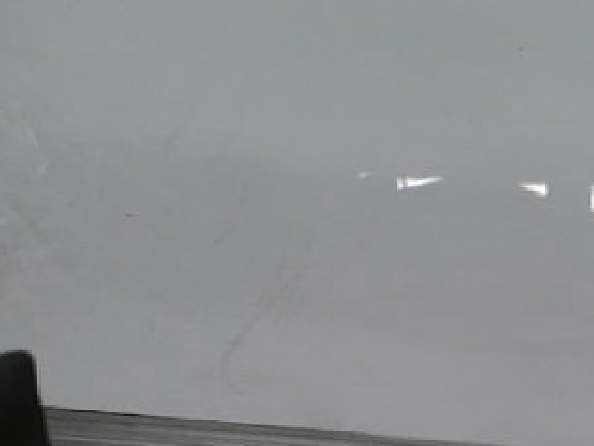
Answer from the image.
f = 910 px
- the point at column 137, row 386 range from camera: 326mm
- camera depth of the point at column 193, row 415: 323mm
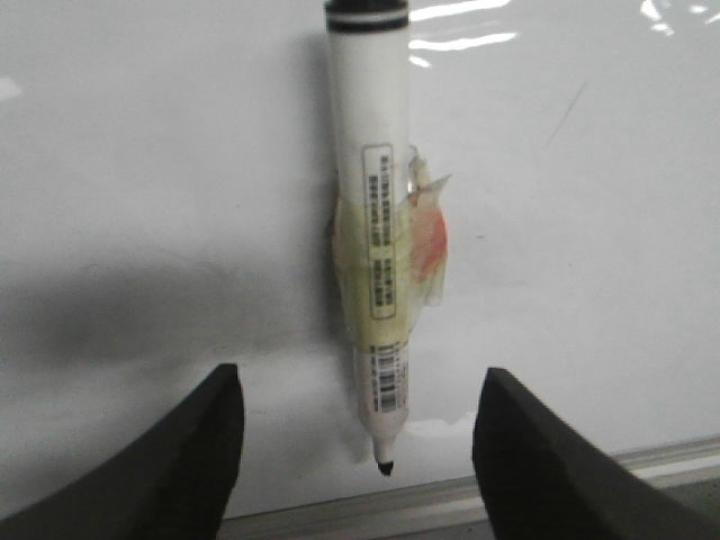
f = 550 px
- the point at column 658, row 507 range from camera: 69mm
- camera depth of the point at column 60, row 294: 139mm
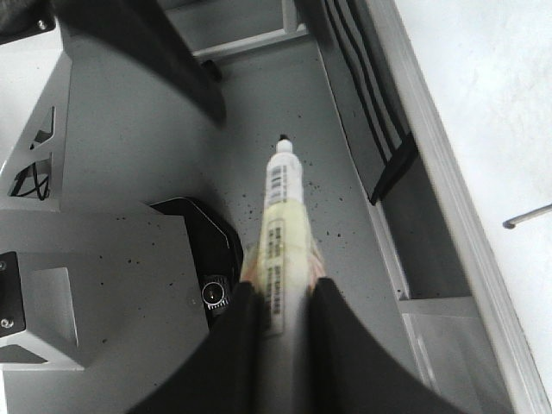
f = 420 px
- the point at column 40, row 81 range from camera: 449mm
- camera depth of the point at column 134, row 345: 639mm
